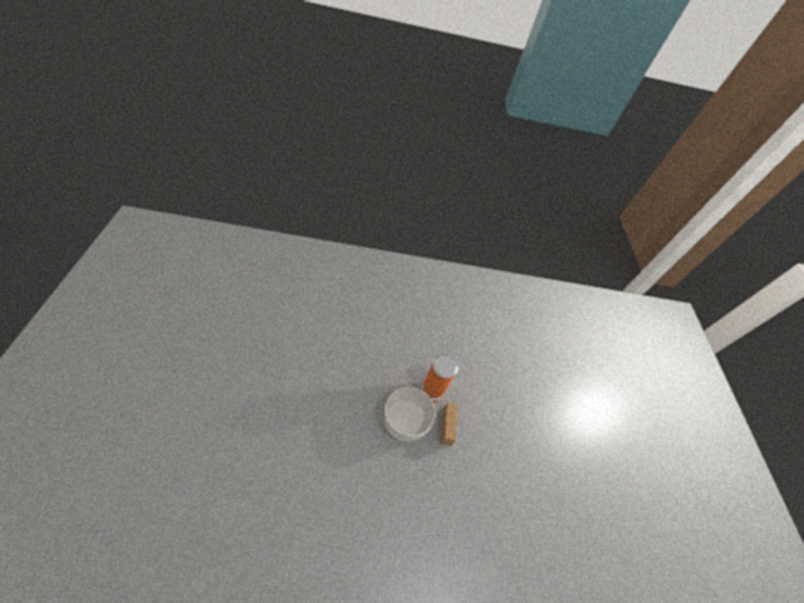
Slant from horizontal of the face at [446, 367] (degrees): 1 deg
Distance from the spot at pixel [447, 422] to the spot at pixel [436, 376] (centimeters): 11.1 cm
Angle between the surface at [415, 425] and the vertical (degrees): 90 deg
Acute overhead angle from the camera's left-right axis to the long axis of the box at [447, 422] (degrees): 82 deg
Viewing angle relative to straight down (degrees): 39 deg
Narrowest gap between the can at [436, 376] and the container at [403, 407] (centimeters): 1.3 cm
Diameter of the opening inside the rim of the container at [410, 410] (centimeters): 10.3 cm
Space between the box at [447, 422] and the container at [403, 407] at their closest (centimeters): 2.8 cm
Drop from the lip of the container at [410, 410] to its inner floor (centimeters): 5.4 cm
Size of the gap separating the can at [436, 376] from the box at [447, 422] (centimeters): 1.9 cm
